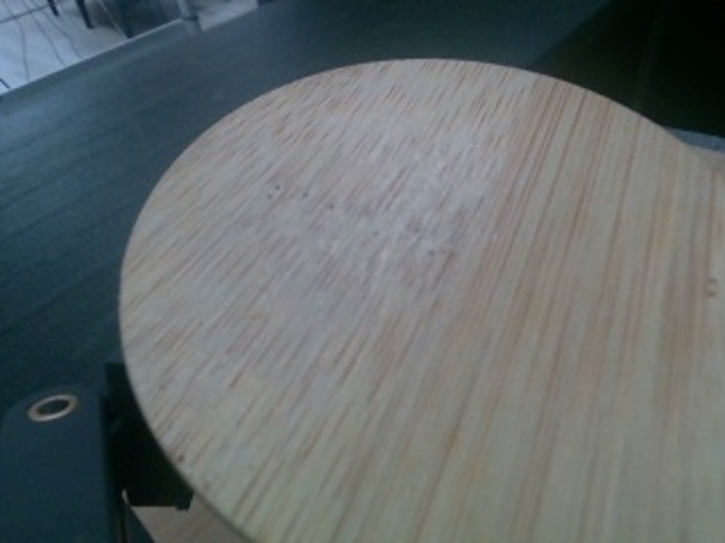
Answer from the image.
### depth of the point at (658, 39)
[centimetres]
~36.0 cm

### How much extra depth does the point at (651, 93) have over the point at (69, 263)? [centimetres]
~24.1 cm

### Depth reading at the point at (173, 46)? [centimetres]
~29.0 cm

### what depth is the point at (46, 57) at
[centimetres]
~268.4 cm

